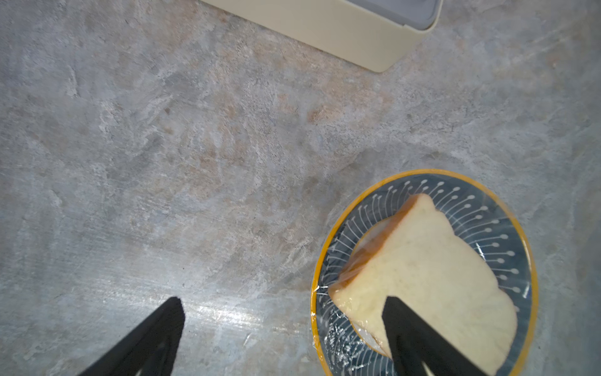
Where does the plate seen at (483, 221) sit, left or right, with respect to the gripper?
right
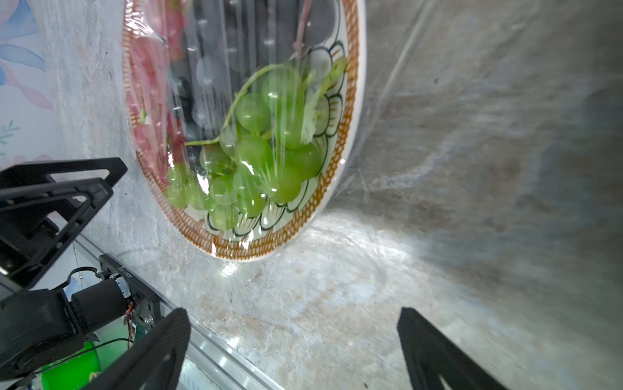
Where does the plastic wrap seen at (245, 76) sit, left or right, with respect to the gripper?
left
